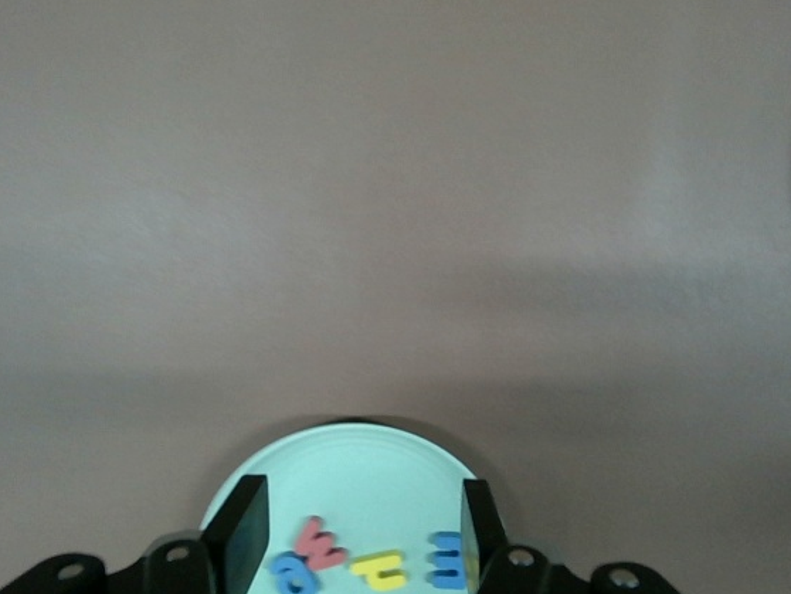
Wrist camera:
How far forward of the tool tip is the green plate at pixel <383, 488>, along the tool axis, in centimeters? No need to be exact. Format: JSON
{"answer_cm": 19}

